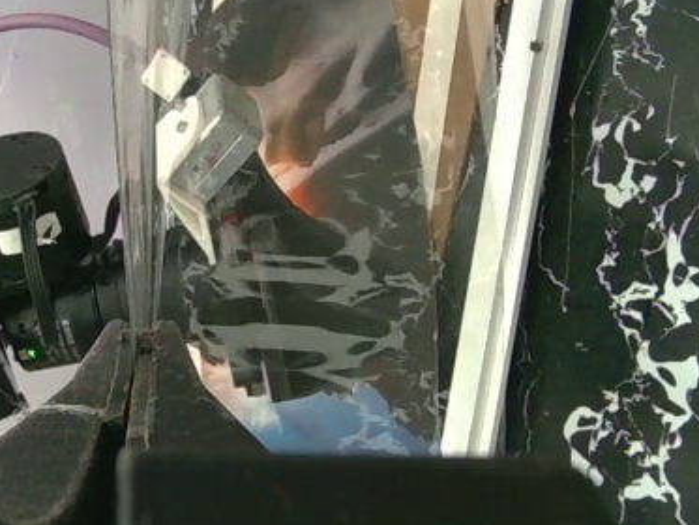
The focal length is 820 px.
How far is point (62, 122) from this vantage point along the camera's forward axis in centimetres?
80.2

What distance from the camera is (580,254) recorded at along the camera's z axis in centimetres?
40.7

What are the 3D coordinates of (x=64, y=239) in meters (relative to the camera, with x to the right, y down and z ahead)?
(-0.132, -0.011, 0.360)

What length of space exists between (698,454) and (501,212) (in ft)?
0.429

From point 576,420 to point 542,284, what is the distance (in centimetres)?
6.6

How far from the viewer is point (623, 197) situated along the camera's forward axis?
0.391 metres

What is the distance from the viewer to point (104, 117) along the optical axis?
828mm

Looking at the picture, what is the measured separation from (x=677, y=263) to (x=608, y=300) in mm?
36

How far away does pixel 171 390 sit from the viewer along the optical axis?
4.02 inches

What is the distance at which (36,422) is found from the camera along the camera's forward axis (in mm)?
89

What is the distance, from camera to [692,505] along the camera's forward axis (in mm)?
364

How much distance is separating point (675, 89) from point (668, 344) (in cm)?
10.7

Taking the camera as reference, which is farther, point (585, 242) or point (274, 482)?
point (585, 242)

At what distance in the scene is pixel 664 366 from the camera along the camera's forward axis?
375 millimetres

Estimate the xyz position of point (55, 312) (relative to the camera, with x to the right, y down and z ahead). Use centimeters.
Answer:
(-13.9, 2.4, 36.7)

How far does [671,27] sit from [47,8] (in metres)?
0.616

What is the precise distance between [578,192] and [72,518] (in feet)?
1.229

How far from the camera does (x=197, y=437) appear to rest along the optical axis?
0.287 feet

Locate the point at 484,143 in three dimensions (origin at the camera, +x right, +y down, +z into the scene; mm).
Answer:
(69, -64, 457)

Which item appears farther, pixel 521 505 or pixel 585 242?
pixel 585 242
